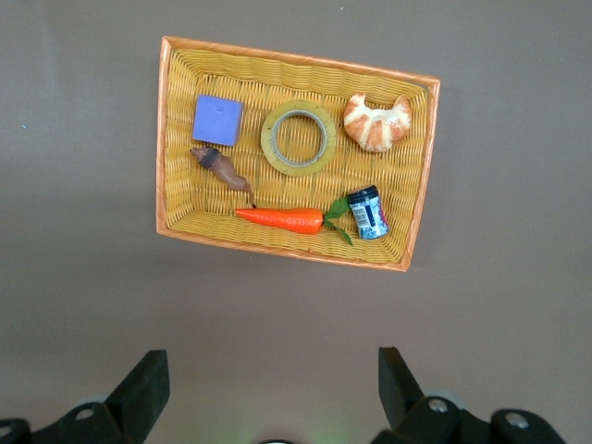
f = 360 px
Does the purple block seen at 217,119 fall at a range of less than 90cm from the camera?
Yes
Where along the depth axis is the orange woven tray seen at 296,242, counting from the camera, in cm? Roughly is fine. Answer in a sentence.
The camera sees the orange woven tray seen at 296,242 at a depth of 56cm.
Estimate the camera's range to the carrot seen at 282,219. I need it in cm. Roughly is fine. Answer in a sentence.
Looking through the camera, the carrot seen at 282,219 is about 57cm away.
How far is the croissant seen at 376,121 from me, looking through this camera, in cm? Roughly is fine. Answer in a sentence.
By my estimate, the croissant seen at 376,121 is 52cm from the camera.
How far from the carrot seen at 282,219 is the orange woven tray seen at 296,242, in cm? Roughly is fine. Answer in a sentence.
The vector from the orange woven tray seen at 296,242 to the carrot seen at 282,219 has a length of 4cm.
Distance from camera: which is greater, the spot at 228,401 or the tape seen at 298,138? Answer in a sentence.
As for the spot at 228,401 and the tape seen at 298,138, the farther away is the spot at 228,401.
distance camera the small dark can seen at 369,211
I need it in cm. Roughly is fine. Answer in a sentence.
Looking through the camera, the small dark can seen at 369,211 is about 55cm away.
